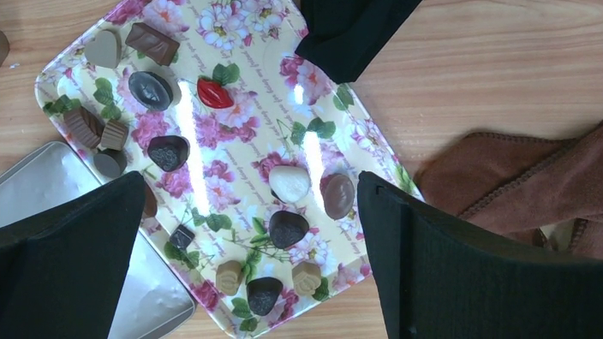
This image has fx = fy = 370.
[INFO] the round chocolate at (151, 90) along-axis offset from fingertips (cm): 13
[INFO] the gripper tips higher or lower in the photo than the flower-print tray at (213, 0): lower
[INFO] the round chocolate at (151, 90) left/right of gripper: left
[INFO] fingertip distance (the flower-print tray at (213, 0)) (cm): 18
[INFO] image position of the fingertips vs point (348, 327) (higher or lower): higher
